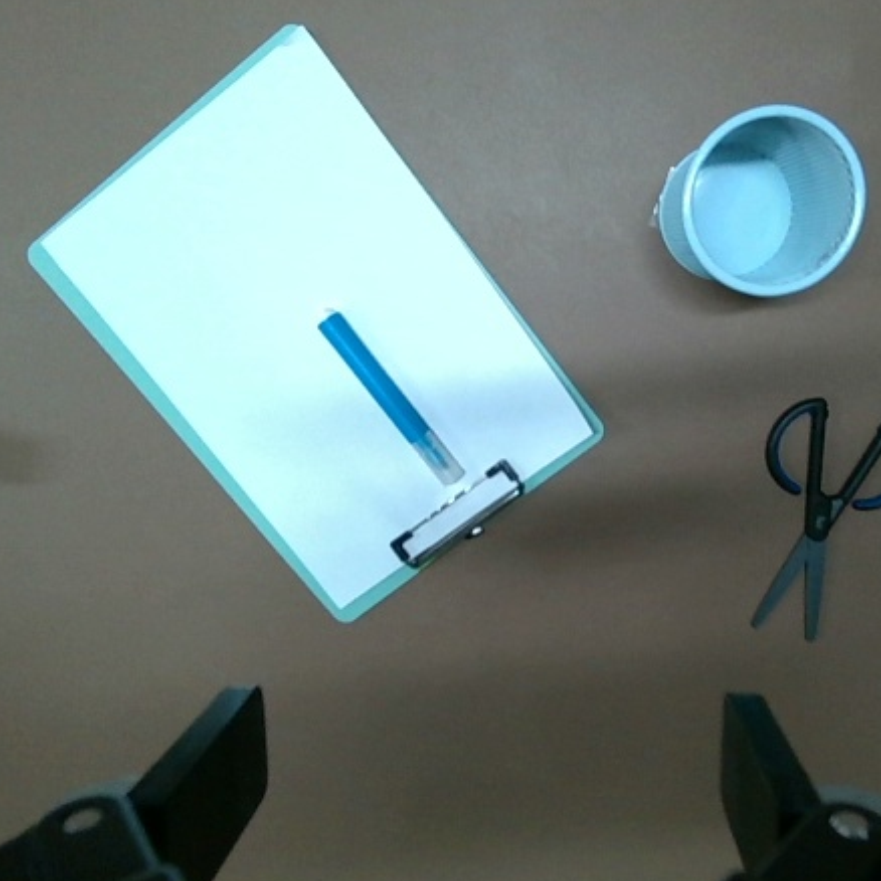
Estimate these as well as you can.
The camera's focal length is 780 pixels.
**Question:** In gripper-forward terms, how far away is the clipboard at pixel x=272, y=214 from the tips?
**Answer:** Roughly 32.9 centimetres

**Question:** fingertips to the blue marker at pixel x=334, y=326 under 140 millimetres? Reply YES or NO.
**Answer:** NO

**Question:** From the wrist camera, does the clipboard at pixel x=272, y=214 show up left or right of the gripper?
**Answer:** Left

